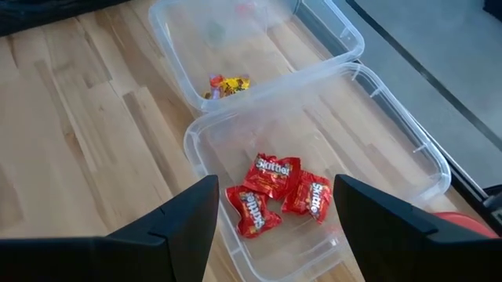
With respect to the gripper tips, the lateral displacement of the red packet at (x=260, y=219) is 0.2 cm left.
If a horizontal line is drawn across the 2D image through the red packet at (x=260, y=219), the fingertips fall above it.
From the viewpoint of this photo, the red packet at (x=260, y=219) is 36.6 cm away.
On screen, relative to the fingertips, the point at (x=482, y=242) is lower.
